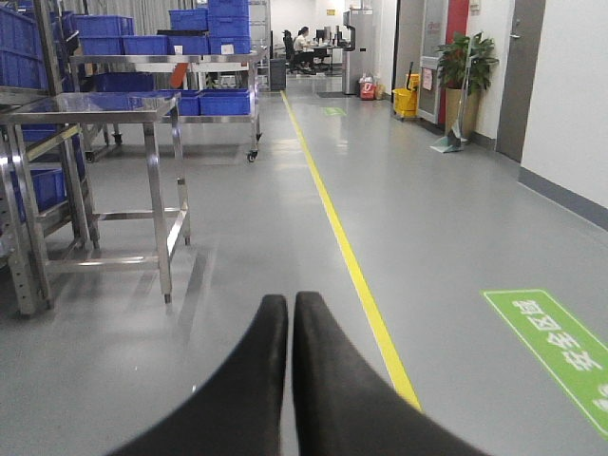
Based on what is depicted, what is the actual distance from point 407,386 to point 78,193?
171.2cm

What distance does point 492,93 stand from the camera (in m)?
4.243

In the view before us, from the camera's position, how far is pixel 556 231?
2572 millimetres

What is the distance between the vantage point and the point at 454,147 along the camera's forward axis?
4.328 m

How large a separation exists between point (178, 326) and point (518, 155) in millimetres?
3233

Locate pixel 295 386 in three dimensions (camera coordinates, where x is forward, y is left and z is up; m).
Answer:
(0.105, 0.000, -0.040)

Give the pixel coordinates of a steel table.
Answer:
(95,103)

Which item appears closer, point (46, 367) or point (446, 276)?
point (46, 367)

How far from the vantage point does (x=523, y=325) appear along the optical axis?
1.747 metres

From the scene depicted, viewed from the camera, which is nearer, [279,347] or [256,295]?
[279,347]

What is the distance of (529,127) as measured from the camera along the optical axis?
325.0cm

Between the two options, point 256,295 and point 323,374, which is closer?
point 323,374

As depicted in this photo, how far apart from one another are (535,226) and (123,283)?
7.129 feet

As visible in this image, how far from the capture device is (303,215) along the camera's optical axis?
9.230ft

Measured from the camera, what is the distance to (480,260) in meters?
2.249

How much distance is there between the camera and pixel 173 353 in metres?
1.593

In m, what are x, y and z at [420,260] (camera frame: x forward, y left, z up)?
(2.241, -0.591, -0.257)

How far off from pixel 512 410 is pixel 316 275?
96.1 cm
